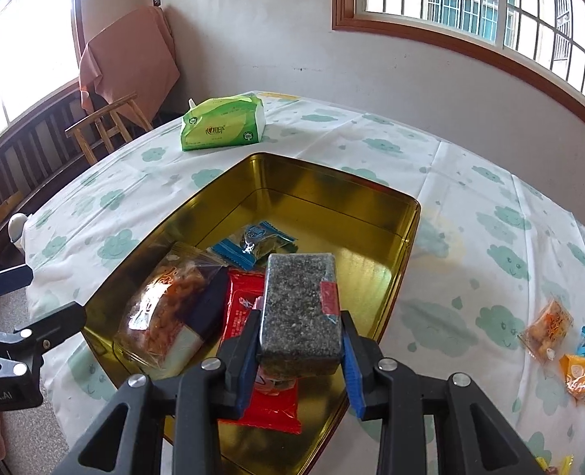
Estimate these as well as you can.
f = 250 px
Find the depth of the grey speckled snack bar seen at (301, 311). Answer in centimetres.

The depth is 10.7 centimetres.

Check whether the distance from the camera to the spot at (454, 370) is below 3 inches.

Nope

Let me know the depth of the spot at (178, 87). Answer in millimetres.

Somewhere near 1857 millimetres.

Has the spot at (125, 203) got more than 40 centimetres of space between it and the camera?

Nope

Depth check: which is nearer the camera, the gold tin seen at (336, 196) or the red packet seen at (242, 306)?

The closer one is the red packet.

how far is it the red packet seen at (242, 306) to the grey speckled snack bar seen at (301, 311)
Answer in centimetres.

Around 6.7 centimetres, point to point.

